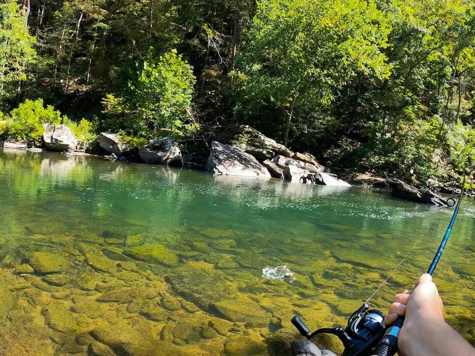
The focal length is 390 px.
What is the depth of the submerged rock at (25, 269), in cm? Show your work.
Opposite edges: (14, 270), (33, 269)
True size ~ 24.3 cm
Apparent size = sqrt((33 - 14)**2 + (270 - 269)**2) = 19 px
Depth = focal length * true size / apparent size = 390 * 24.3 / 19 = 498.8 cm
